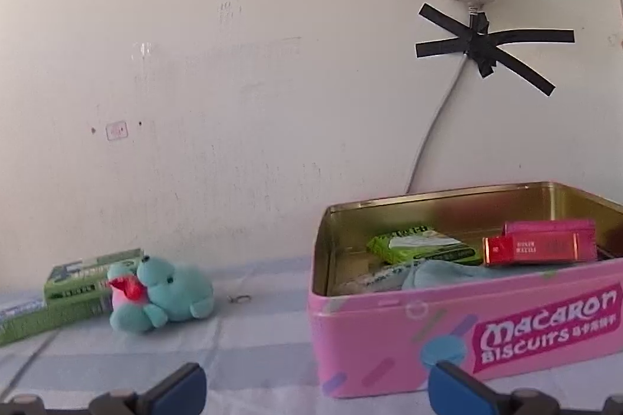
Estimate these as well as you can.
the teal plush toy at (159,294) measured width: 7 cm
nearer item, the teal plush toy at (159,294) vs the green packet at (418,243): the teal plush toy
